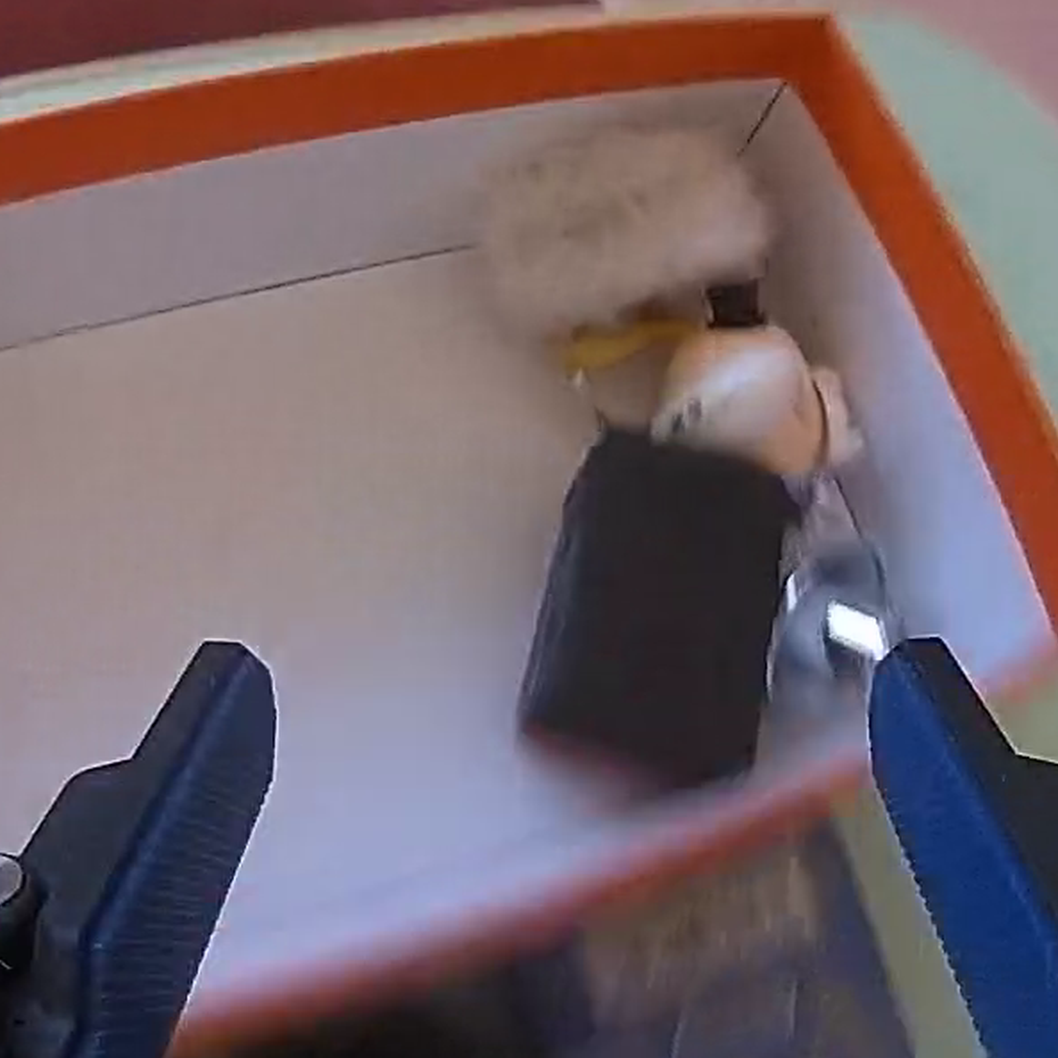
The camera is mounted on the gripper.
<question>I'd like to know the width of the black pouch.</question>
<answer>4 centimeters, roughly.</answer>
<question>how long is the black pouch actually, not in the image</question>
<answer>Roughly 5 centimeters at its longest.</answer>
